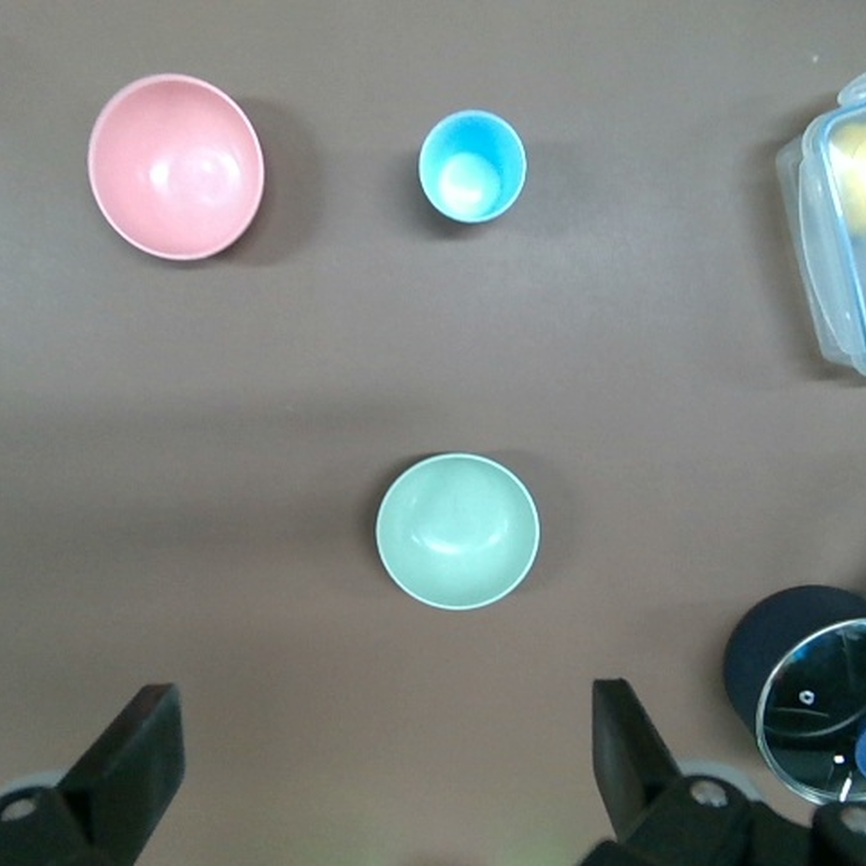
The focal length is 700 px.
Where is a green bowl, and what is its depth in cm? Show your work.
Pixel: (457, 527)
Endpoints: (377, 531), (538, 531)
Apparent span = 538 - 377 = 161 px
Real span: about 13.8 cm
Distance = focal length * real span / apparent span = 700 * 13.8 / 161 = 60.0 cm
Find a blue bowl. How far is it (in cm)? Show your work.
Pixel: (473, 161)
Endpoints: (434, 205), (512, 127)
Apparent span = sqrt((512 - 434)^2 + (205 - 127)^2) = 110 px
Real span: about 8.2 cm
Distance = focal length * real span / apparent span = 700 * 8.2 / 110 = 52.2 cm
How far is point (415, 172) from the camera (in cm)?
57.4
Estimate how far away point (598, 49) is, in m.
0.551
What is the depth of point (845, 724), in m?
0.585
